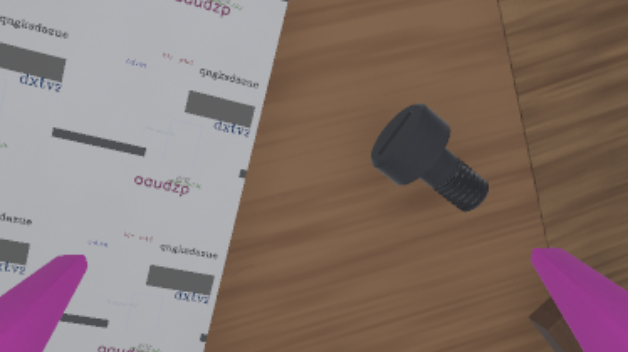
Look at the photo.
Prompt: What is the distance between the camera and pixel (12, 46)? Answer in millimetres. Leave out the unit.
Response: 169

Prompt: Give the 3D distance separating the bolt at (420, 153) and the book at (32, 116). Answer in millimetres. Leave out the unit.
Response: 135

Prompt: How far is the book at (32, 116) from me, looking through this camera? Answer in millimetres. Leave out the unit.
Response: 174

Prompt: How far apart, point to point, are pixel (244, 51) and pixel (298, 269)? Answer in millimetres. Leave out the unit.
Response: 91

Prompt: Range to the bolt at (420, 153)? Answer in millimetres. Leave out the unit.
Response: 187

Prompt: Estimate the camera's range to pixel (469, 320). Answer in millimetres. Leave out the unit.
Response: 238

Prompt: is pixel (244, 51) closer than 300 mm to the camera
Return a boolean.
Response: true

Prompt: So how far is pixel (12, 46) from pixel (469, 320)? Answer in millimetres. Leave out the unit.
Response: 214

